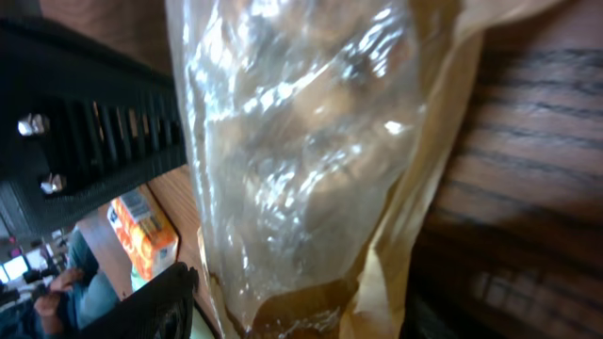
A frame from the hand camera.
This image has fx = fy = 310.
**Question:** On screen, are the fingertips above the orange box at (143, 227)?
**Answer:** no

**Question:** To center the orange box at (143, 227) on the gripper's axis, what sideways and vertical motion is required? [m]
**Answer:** 0.111 to the left / 0.057 down

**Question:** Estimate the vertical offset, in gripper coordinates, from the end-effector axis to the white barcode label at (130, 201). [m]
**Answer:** 0.045 down

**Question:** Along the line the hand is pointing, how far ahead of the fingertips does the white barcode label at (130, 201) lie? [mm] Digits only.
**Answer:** 122

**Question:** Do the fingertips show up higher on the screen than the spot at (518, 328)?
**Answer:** yes

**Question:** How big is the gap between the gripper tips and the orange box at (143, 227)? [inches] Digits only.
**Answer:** 6.4

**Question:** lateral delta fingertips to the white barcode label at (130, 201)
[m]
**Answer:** 0.125 to the left

